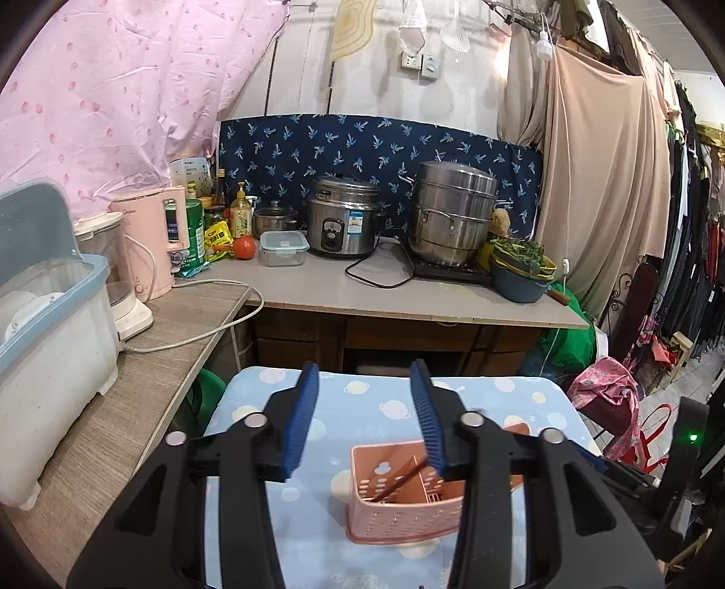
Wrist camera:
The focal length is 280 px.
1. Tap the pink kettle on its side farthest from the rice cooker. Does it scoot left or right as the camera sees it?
right
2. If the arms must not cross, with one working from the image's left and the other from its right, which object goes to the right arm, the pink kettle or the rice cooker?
the rice cooker
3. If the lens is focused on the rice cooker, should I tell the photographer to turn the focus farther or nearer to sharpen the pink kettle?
nearer
